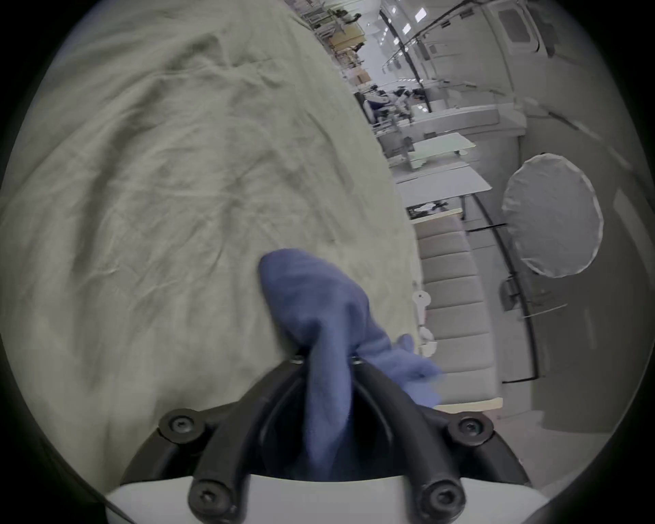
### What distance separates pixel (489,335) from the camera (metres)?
0.655 m

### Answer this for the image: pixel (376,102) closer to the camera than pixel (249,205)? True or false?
false

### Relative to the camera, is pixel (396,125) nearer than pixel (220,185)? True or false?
false

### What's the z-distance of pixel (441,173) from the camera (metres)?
2.889 m

